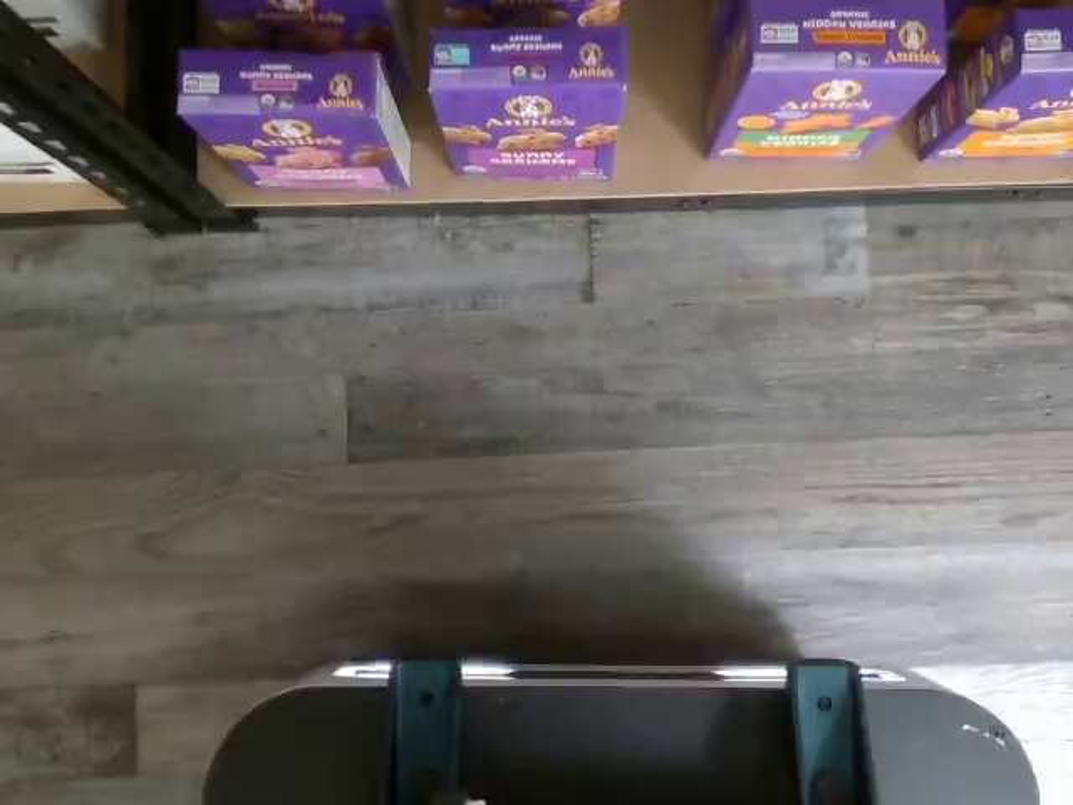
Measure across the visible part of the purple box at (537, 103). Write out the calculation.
Actual span ~ 13.7 cm
Opposite edges: (435, 103), (624, 103)
Span in pixels = 624 - 435 = 189 px
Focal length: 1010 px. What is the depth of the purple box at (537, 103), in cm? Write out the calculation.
Depth = focal length * actual span / span in pixels = 1010 * 13.7 / 189 = 73.2 cm
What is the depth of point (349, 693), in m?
0.607
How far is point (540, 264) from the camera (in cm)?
97.1
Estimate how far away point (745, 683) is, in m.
0.613
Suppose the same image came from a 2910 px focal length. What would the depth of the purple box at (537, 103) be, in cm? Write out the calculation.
Depth = focal length * actual span / span in pixels = 2910 * 13.7 / 189 = 210.9 cm
